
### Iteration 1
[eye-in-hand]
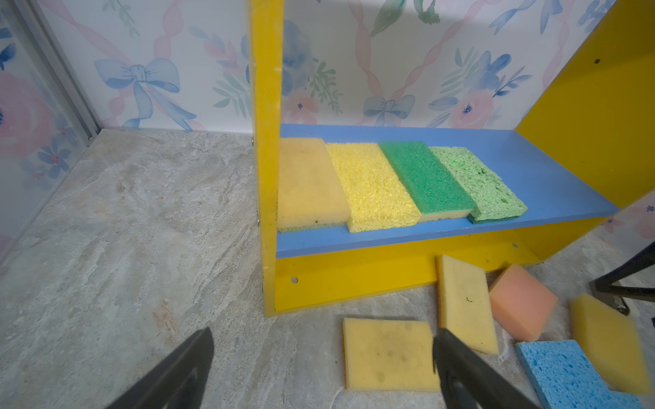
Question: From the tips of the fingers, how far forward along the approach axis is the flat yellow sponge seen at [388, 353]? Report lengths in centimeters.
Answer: 10.9cm.

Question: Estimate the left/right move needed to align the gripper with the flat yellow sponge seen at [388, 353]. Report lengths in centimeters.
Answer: Right 8.1cm.

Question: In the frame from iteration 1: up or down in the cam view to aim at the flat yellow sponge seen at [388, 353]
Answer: Down.


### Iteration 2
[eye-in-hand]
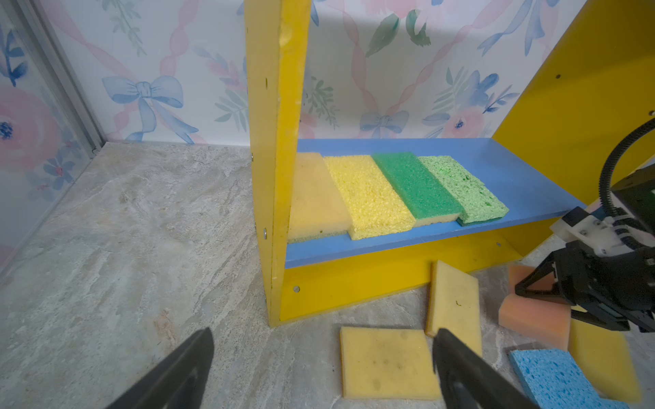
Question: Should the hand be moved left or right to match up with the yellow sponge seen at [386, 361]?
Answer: Right.


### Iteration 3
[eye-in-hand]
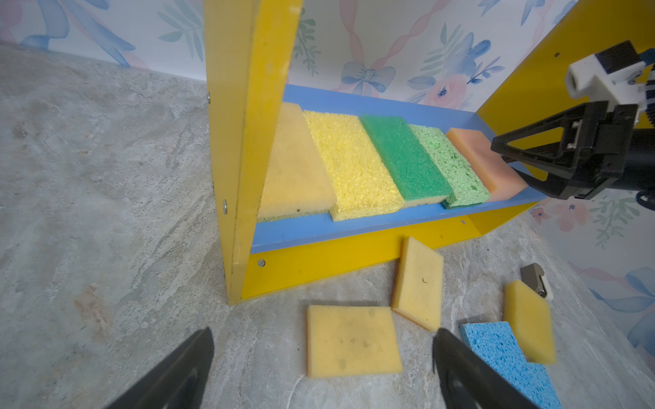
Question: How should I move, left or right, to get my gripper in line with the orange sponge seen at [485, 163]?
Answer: Right.


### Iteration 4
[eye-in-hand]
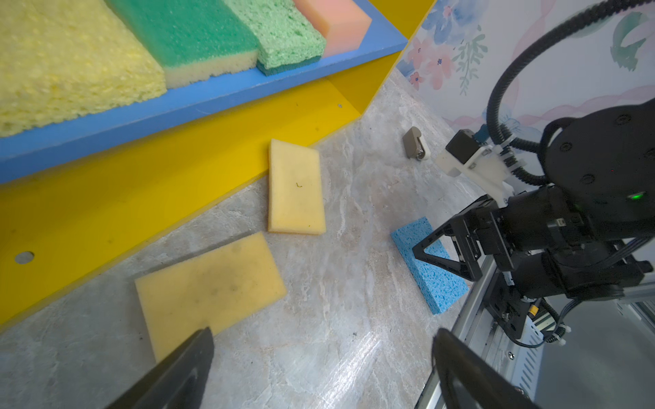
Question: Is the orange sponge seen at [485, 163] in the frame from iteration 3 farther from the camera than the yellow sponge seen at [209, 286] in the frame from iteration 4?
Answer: Yes.

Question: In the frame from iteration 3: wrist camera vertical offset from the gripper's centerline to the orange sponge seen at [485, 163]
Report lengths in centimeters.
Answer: Up 0.7cm.

